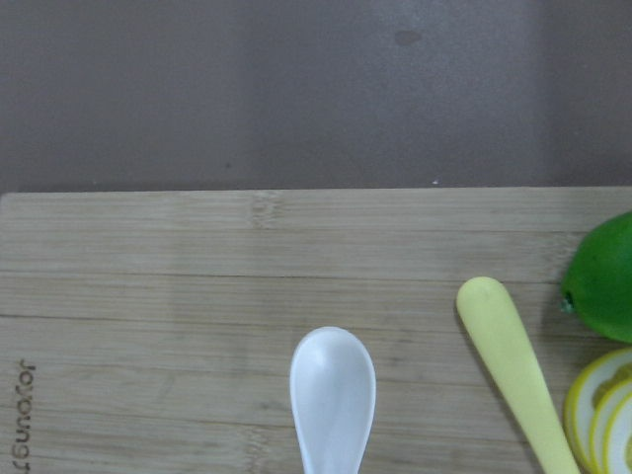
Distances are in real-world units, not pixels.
How far would I have to move to get from point (x=410, y=219) to point (x=307, y=210) in a straight line? Roughly is fine. Say it as you would aloud. forty-eight millimetres
How far would I have to move to get from point (x=375, y=285) to point (x=114, y=334) in a straight line? Roughly is fine. Say it as you would aloud. one hundred thirty millimetres
How far would I have to move to get from point (x=358, y=255) to point (x=231, y=220) in a straight line? Roughly is fine. Say it as you would aloud. sixty-four millimetres
